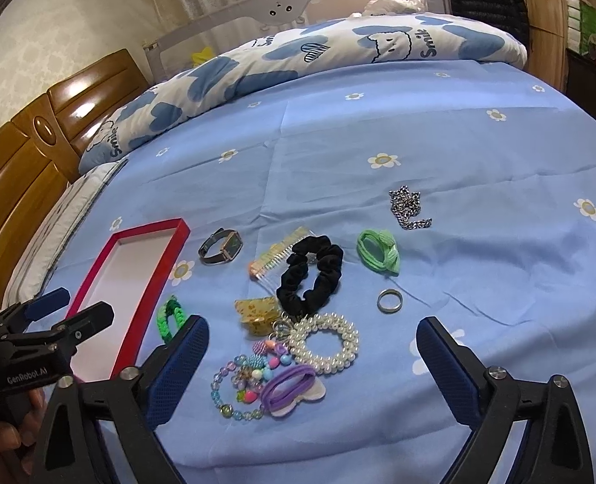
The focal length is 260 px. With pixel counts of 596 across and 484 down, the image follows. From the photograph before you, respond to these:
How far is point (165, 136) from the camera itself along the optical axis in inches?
33.09

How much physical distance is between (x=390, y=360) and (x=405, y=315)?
0.143ft

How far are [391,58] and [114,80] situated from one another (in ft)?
5.207

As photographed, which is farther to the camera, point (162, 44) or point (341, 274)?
point (162, 44)

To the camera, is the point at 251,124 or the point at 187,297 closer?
the point at 187,297

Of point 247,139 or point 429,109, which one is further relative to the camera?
point 247,139

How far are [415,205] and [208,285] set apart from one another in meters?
0.274

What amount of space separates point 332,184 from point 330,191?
15 mm

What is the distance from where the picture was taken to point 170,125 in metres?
0.863

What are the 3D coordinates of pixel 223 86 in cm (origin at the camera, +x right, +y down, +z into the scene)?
(-27.4, -55.5, 79.7)

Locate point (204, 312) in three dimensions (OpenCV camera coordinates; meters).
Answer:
(-0.108, 0.081, 0.280)

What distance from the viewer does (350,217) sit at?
1.034 feet

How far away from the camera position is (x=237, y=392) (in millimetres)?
203

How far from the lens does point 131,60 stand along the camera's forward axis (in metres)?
1.214

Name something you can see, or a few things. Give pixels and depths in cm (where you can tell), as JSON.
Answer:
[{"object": "black scrunchie", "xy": [311, 275], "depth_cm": 27.5}, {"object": "pearl bracelet", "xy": [324, 348]}]

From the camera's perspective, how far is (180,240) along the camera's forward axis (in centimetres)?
37.5

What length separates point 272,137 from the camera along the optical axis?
1.739ft

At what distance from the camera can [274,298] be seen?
0.242m
